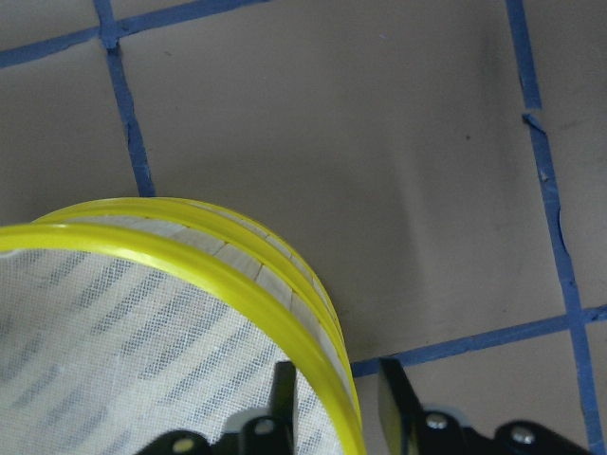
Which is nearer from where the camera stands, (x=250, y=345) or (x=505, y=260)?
(x=250, y=345)

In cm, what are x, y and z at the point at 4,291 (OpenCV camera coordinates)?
(-12.5, 2.7, 18.2)

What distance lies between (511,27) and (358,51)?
3.64 inches

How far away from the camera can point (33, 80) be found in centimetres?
26.7

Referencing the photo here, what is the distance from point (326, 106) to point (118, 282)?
15.5 cm

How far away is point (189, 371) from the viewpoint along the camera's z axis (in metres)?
0.194

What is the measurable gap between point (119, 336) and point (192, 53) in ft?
0.555

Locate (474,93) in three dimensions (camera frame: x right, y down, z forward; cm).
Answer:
(10.2, -8.1, 26.5)

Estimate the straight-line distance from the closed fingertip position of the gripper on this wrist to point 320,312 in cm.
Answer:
2.7

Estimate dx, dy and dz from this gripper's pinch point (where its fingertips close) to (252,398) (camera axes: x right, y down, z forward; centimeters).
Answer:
(-3.5, 1.9, 3.6)

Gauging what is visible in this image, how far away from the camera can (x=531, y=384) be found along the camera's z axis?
27.9cm

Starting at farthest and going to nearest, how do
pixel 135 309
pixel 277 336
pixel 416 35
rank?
pixel 416 35 > pixel 135 309 > pixel 277 336

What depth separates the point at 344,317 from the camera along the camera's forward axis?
0.276 metres

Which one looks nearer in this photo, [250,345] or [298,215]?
[250,345]

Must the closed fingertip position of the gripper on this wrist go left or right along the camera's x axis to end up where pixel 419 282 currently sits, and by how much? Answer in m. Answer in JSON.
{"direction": "right", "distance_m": 0.059}

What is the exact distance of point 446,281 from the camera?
27.4 centimetres

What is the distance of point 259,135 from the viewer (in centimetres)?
26.8

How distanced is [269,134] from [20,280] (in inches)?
5.96

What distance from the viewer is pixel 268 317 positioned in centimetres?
13.6

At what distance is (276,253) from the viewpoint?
18.4 centimetres

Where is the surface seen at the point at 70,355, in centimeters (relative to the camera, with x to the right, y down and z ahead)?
(-10.1, 5.6, 19.0)

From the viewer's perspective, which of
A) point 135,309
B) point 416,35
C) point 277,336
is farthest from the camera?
point 416,35

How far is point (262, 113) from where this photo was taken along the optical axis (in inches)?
10.52

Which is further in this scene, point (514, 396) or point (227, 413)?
point (514, 396)

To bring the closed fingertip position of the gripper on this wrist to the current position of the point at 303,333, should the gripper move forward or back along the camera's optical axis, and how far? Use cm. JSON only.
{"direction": "back", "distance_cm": 1.9}

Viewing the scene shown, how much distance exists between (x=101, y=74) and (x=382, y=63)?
0.556 ft
